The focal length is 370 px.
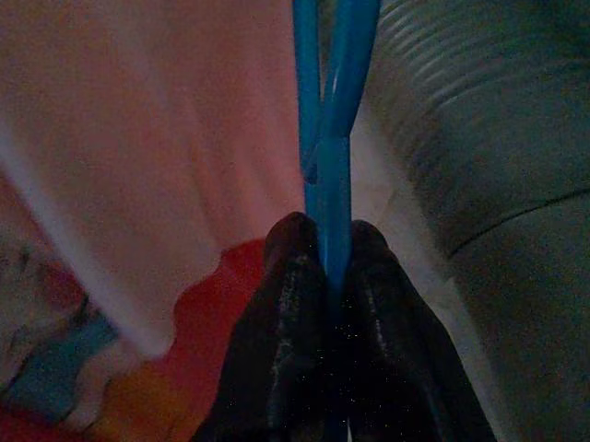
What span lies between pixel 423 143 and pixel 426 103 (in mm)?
45

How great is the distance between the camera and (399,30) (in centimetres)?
46.1

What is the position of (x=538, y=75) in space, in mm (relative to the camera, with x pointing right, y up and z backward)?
(265, 151, -394)

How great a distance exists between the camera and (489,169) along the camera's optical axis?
1.217 ft

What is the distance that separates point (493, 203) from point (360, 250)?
34.8 cm

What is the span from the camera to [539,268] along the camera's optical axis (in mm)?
337

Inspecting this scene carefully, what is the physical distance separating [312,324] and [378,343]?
0.011 m

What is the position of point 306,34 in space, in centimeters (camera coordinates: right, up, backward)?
(0.4, 5.8, -11.8)

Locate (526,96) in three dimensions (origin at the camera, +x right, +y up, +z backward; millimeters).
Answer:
(245, 125, -383)

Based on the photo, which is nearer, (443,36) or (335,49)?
(335,49)

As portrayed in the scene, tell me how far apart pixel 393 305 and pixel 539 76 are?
1.460 ft

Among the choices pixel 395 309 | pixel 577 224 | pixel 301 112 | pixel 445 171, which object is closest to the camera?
pixel 395 309

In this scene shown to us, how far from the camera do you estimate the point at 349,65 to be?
2.67 inches

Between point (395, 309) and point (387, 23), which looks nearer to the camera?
point (395, 309)

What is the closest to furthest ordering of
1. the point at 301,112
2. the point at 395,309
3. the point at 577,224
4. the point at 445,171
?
the point at 395,309 < the point at 301,112 < the point at 577,224 < the point at 445,171

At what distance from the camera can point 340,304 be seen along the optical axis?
0.236 ft

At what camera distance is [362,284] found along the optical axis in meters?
0.067

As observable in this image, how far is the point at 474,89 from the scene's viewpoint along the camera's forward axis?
399 mm

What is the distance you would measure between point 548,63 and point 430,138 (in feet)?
0.490

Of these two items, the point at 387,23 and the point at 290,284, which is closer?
the point at 290,284

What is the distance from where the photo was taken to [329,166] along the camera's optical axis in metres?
0.075

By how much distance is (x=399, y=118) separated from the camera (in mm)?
459

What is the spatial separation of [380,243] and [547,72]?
44.2cm
